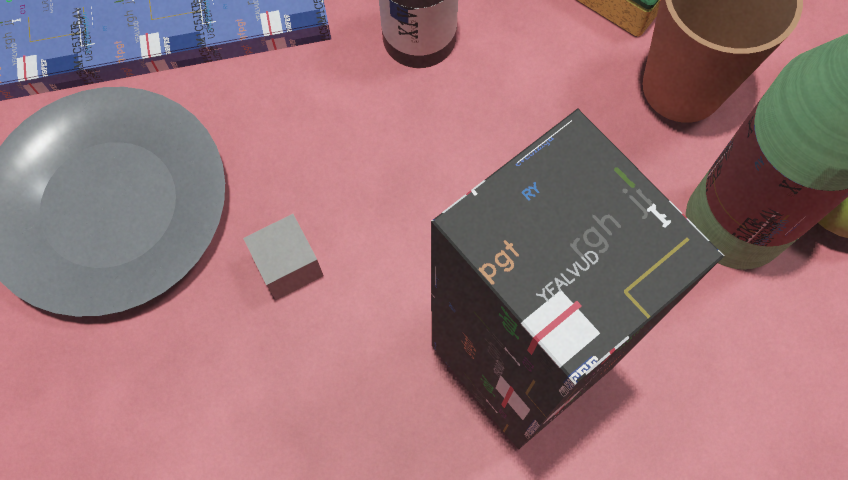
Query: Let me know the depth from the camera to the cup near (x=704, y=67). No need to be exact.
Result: About 454 millimetres from the camera.
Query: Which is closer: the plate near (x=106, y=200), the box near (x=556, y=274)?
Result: the box
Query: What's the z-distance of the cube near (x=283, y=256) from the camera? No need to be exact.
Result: Roughly 467 millimetres.
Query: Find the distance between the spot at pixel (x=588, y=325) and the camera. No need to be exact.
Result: 284 millimetres from the camera.
